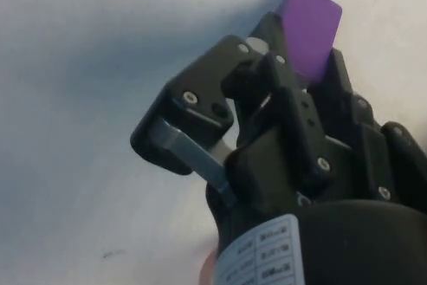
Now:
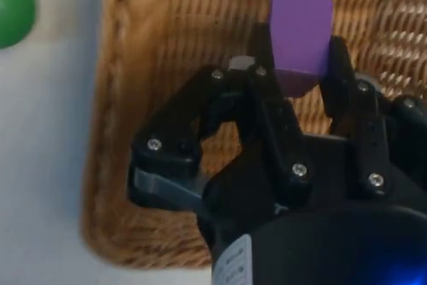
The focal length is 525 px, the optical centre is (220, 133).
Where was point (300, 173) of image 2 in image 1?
moved
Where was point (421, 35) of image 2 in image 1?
out of view
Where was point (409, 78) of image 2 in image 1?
out of view
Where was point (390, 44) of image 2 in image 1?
out of view
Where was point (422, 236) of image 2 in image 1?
on the gripper
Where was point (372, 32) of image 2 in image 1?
out of view
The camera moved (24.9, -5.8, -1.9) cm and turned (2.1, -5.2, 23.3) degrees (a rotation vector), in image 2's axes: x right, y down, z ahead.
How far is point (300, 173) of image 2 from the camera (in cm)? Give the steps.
In image 1: it moved, so can't triangulate
Estimated depth ≈ 13.7 cm
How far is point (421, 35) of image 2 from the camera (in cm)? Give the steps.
In image 1: out of view, so can't triangulate
Estimated depth ≈ 30.1 cm
